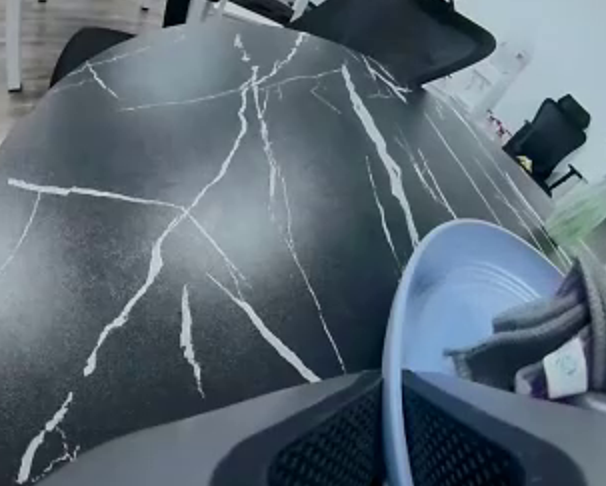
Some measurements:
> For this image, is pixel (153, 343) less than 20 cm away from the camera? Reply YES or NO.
YES.
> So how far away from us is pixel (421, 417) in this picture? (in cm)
I'd estimate 8.7 cm.
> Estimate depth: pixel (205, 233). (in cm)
It's about 12.8 cm away.
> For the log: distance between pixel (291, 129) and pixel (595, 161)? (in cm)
Around 285.5 cm.
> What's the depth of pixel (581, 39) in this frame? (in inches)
59.8 in or so.
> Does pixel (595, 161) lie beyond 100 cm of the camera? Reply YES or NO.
YES.
